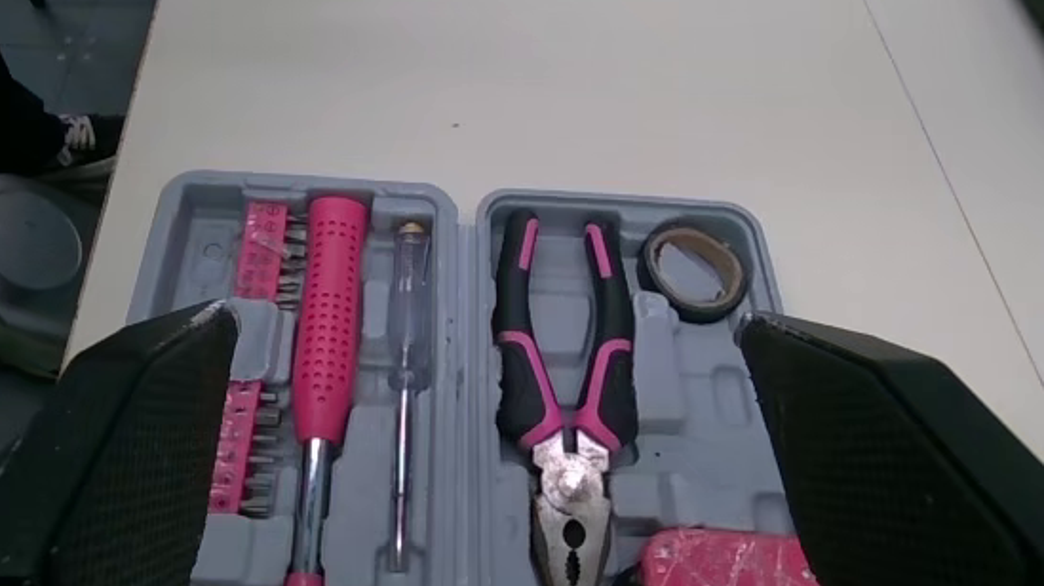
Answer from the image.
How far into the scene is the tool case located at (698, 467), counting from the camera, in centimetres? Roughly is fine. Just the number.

26

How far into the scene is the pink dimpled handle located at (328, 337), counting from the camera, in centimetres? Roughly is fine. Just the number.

26

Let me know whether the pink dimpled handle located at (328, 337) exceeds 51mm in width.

No

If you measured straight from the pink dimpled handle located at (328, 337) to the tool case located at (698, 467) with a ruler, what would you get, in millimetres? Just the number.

138

